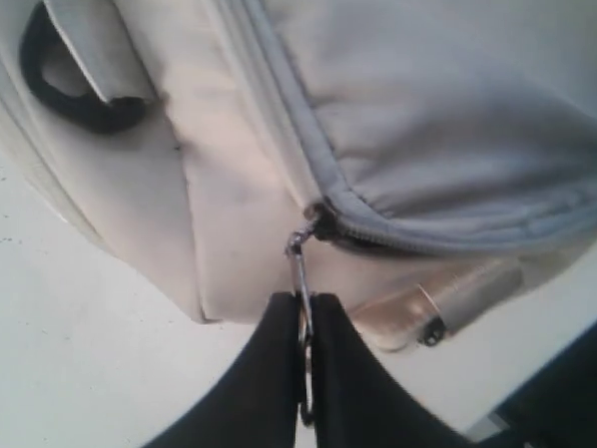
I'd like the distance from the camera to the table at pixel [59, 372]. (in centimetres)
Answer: 35.0
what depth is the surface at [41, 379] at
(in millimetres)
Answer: 351
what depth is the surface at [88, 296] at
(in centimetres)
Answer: 34.5
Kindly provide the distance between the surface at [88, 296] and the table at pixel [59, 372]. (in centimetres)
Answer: 5.7
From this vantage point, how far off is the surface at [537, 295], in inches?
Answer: 13.2
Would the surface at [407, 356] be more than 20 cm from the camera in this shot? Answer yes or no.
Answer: Yes
